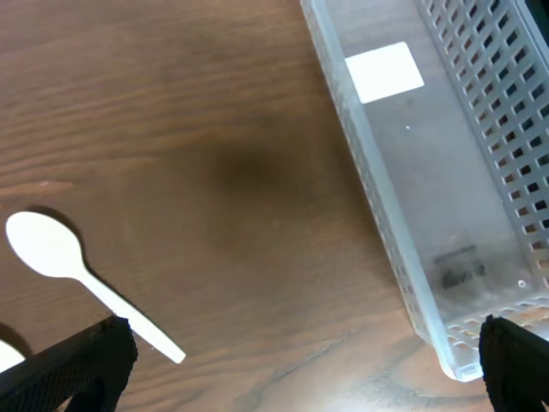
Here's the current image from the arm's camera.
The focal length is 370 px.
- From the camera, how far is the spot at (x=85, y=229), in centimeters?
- 30.8 cm
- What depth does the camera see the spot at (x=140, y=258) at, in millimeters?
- 299 mm
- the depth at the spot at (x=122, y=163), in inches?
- 12.5 in
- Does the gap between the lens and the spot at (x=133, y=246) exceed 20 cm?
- Yes
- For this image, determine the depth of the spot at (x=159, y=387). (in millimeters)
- 277 mm
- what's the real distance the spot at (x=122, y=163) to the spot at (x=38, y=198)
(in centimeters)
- 7.3 cm
